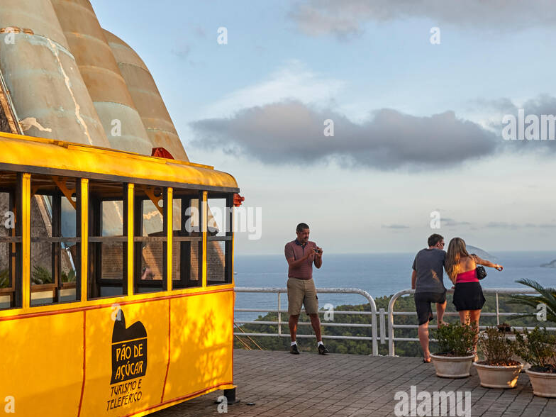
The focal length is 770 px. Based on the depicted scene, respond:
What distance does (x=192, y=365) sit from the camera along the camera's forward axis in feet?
31.9

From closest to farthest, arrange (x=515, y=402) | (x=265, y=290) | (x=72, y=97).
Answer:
1. (x=515, y=402)
2. (x=265, y=290)
3. (x=72, y=97)

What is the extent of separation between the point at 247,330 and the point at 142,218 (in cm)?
982

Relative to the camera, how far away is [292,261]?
48.5ft

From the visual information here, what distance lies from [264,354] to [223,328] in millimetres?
5231

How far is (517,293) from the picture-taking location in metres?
14.3

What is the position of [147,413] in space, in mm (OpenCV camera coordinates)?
(-1520, 2380, 8742)

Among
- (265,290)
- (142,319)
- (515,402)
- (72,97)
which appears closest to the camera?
(142,319)

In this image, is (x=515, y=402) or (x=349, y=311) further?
(x=349, y=311)

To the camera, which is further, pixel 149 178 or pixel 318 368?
pixel 318 368

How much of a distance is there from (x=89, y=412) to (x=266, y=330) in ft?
111

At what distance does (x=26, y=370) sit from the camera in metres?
6.72

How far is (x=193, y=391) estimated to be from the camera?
9.79 metres

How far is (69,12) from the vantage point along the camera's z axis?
2811 cm

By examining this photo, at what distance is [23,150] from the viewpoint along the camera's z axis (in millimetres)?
6776

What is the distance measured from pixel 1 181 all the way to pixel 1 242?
5.82 feet

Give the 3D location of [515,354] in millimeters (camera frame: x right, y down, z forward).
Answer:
(3596, 2226, 11816)

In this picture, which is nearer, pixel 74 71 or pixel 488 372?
pixel 488 372

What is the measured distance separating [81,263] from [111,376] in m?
1.36

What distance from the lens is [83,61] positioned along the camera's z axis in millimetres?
27043

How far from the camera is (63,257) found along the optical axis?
1337 centimetres

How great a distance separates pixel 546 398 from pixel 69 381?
22.4 feet

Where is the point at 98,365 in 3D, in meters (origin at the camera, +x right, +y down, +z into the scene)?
(-1.85, 1.62, 7.77)
